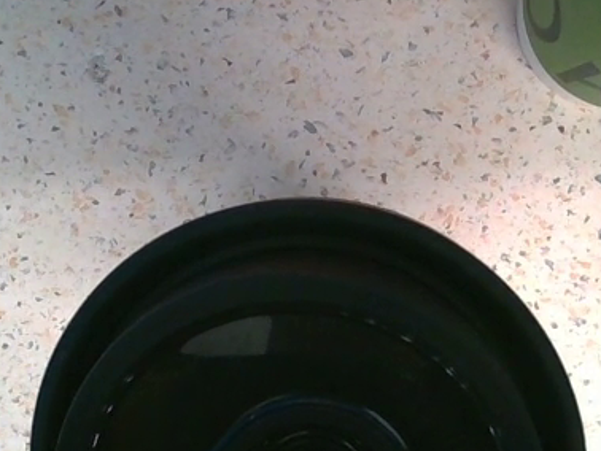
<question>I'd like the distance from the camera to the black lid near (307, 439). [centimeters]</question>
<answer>about 8.7 centimeters</answer>
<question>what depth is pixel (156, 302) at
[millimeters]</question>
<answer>about 94 millimeters</answer>
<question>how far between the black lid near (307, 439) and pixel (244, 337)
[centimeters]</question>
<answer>about 1.7 centimeters</answer>
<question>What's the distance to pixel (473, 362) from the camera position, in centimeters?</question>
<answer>about 8.4 centimeters</answer>
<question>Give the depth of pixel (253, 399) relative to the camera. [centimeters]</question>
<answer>about 8.8 centimeters</answer>
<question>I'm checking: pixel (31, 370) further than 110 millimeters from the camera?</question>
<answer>yes</answer>
